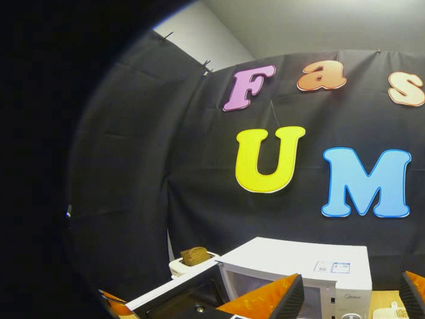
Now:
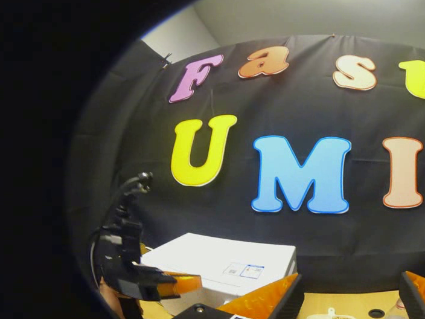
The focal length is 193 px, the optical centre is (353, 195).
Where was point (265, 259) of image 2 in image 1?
[347, 257]
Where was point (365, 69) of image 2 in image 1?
[415, 86]
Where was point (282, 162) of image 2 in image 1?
[351, 172]
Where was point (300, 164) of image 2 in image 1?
[368, 173]
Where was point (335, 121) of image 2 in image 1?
[395, 134]
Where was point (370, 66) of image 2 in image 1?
[419, 82]
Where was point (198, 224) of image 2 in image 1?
[266, 228]
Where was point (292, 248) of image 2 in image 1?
[364, 248]
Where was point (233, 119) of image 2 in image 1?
[301, 130]
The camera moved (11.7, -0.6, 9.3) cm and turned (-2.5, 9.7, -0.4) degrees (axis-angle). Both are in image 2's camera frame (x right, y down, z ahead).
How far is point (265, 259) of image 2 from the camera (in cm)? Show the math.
In image 1: (347, 257)
Lens distortion: too large to triangulate
Depth ≈ 44.0 cm
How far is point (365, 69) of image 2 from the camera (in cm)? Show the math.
In image 1: (415, 86)
Lens distortion: too large to triangulate
Depth ≈ 65.7 cm
